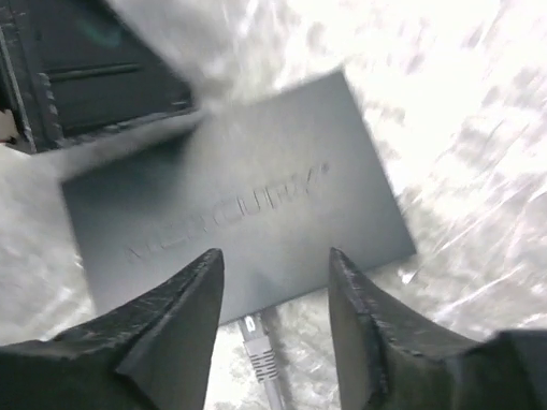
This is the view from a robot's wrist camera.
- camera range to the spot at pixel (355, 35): 9.4 inches
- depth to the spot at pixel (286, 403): 8.6 inches
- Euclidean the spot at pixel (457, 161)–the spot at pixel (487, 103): 1.4 inches
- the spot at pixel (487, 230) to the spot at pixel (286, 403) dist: 5.4 inches
